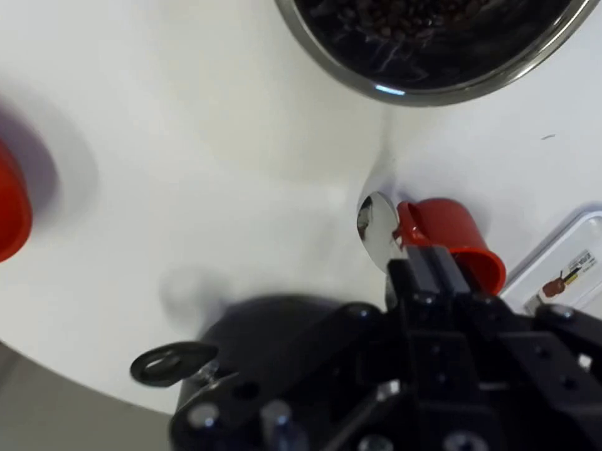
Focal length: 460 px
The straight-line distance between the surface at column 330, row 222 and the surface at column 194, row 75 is 18 cm.
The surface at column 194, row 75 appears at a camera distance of 37 cm.
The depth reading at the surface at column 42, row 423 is 141 cm.
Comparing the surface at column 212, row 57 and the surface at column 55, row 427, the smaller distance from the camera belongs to the surface at column 212, row 57.
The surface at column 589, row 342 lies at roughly 11 cm from the camera.
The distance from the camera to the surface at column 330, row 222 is 45 cm.
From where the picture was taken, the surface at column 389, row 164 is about 41 cm away.
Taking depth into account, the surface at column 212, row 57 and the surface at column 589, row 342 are 33 cm apart.
